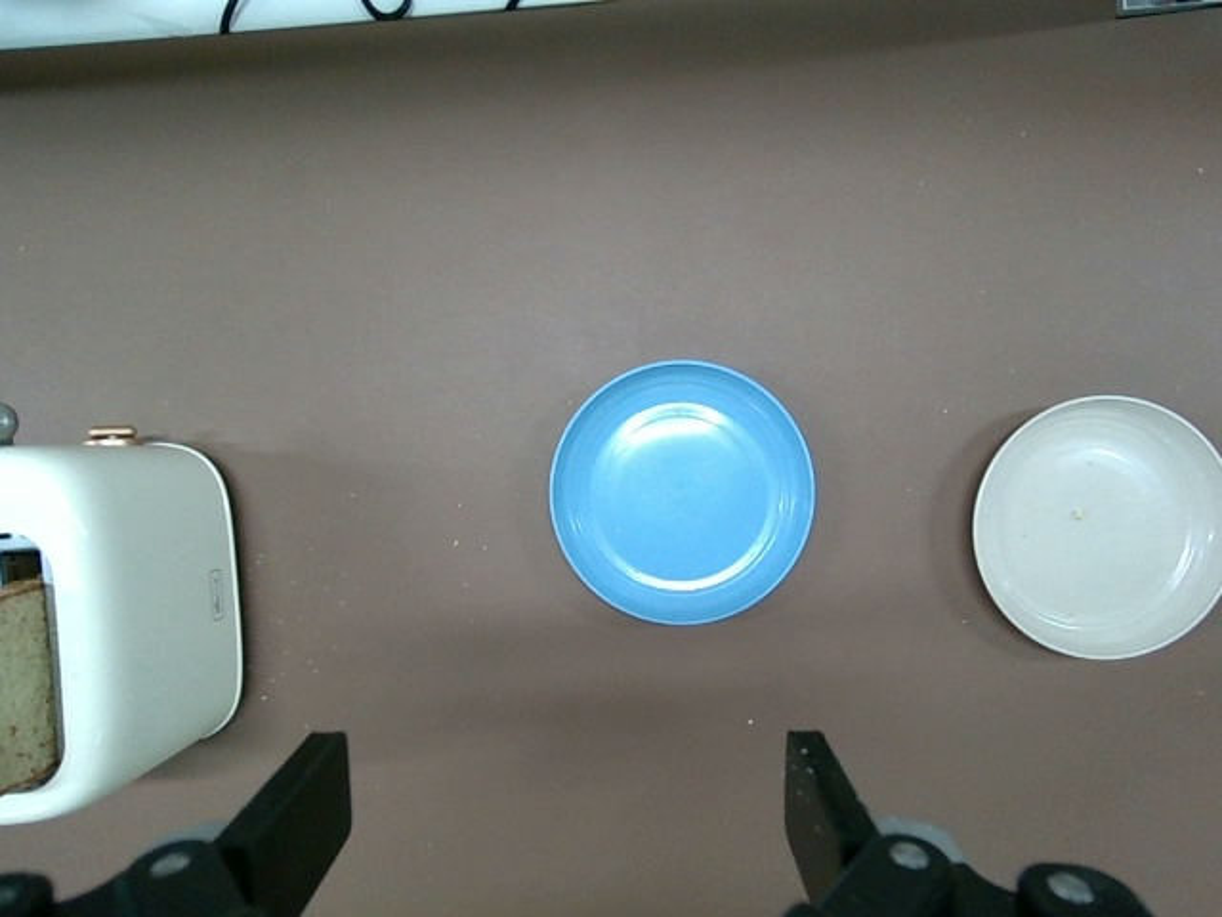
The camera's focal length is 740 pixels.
At a 0.1 meters opening, is the blue plate at pixel (680,469) narrow enough for the gripper fingers?
Answer: no
What horizontal direction, left or right, takes the blue plate at pixel (680,469) to the toaster in this picture?
Answer: left
